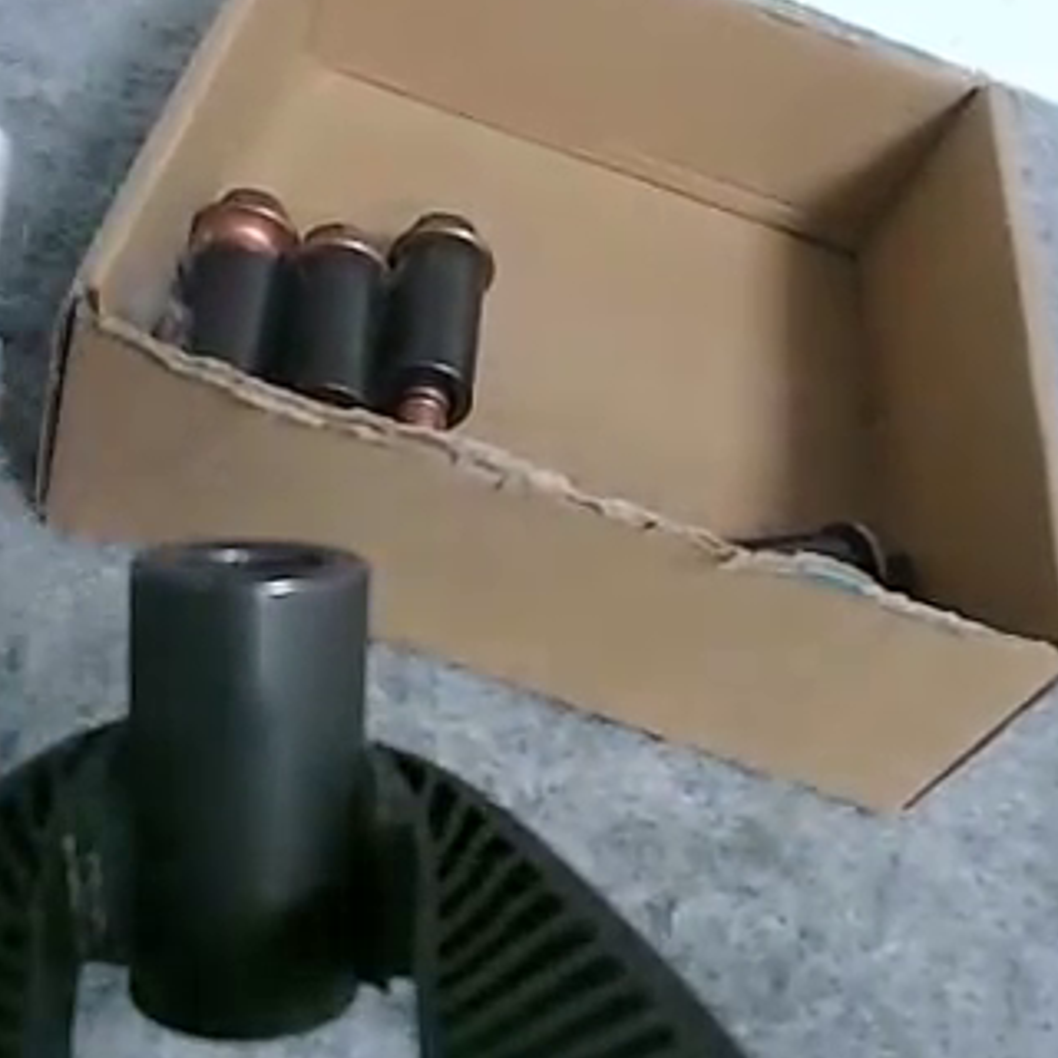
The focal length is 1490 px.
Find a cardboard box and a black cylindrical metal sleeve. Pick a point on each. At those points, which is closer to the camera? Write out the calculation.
Cardboard box: pixel (768, 309), depth ≈ 33.3 cm
Black cylindrical metal sleeve: pixel (246, 669), depth ≈ 11.1 cm
Comparison: 11.1 < 33.3
Answer: black cylindrical metal sleeve
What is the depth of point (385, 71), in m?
0.345
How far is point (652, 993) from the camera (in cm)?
9.4
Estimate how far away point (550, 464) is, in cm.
28.3
